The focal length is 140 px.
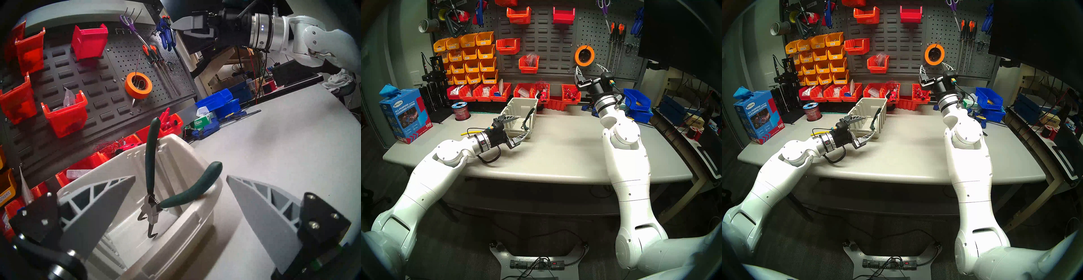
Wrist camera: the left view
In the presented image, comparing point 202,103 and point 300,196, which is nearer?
point 300,196

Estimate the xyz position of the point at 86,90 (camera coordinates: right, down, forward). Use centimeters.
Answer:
(-34.1, -18.5, 45.8)

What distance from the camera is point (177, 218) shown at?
0.21 meters

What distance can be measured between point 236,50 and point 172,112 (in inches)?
31.80

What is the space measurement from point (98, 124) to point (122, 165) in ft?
0.90

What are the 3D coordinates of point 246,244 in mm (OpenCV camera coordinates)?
(67, 106, 122)

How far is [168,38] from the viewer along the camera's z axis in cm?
65.2

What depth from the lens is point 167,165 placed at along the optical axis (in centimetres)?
17.0

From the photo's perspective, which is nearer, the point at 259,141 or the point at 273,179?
the point at 273,179

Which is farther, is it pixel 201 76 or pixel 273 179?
pixel 201 76

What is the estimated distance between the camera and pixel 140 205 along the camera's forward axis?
0.958 ft

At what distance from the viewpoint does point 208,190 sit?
4.97 inches

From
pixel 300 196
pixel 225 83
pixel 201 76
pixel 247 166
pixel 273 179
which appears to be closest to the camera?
pixel 300 196

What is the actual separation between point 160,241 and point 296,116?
0.44 metres

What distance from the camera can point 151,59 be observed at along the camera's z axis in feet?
2.14

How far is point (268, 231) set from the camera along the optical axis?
0.06m

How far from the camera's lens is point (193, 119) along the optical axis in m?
0.76

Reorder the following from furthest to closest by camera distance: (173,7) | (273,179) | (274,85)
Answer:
(274,85) → (173,7) → (273,179)

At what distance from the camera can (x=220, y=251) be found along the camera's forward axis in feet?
0.42

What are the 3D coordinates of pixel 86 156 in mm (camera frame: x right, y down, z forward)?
(-314, 54, 431)

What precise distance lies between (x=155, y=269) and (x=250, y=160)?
248mm

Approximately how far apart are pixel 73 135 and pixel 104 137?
0.340ft

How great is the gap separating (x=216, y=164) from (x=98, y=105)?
51.5 cm
